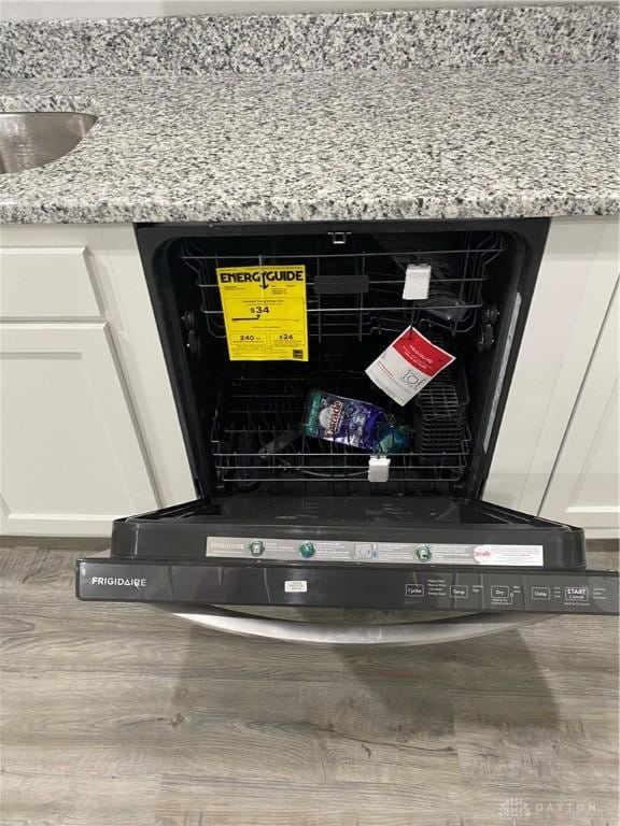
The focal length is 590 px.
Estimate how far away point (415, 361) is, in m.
0.98
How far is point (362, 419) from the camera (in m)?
1.14
